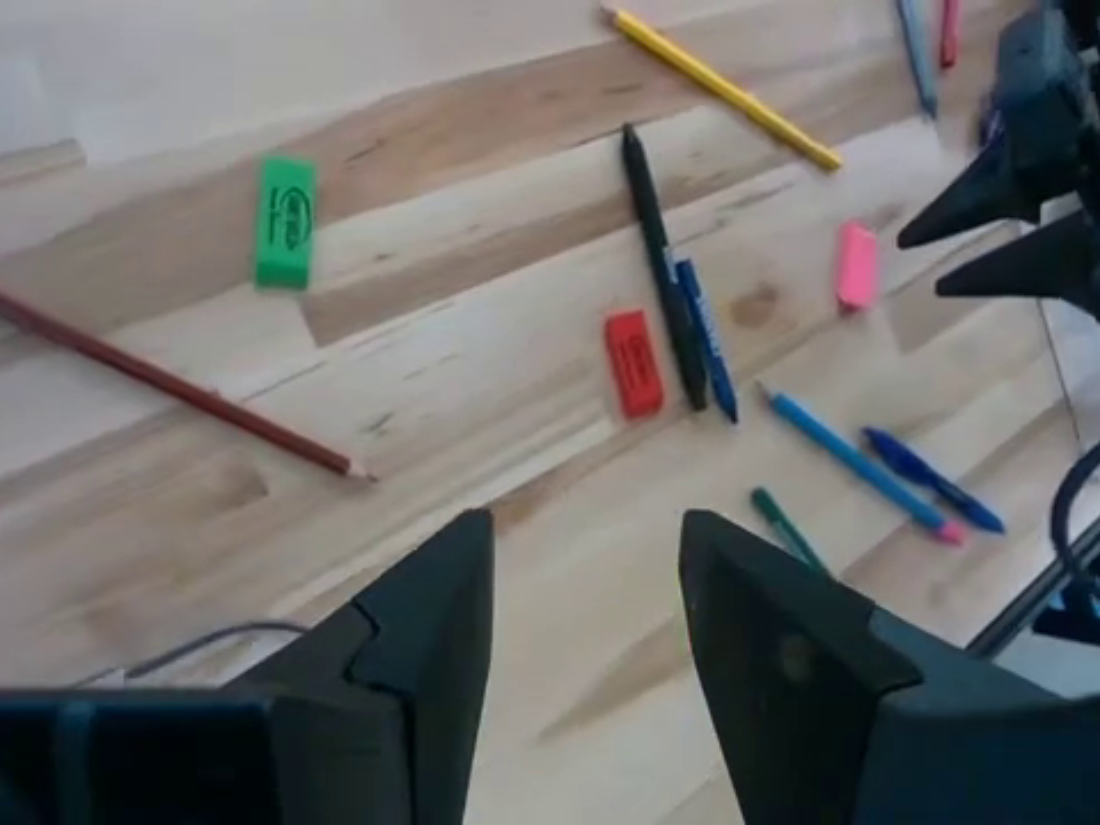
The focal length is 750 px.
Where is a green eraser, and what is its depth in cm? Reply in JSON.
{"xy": [289, 175], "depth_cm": 28.7}
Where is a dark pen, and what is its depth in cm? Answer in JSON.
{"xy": [906, 466], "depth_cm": 43.5}
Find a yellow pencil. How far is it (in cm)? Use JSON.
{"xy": [810, 147], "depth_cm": 41.4}
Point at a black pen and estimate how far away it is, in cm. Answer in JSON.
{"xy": [635, 163], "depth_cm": 36.0}
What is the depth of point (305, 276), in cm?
28.7
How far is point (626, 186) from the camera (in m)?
0.362
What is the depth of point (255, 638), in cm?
27.6
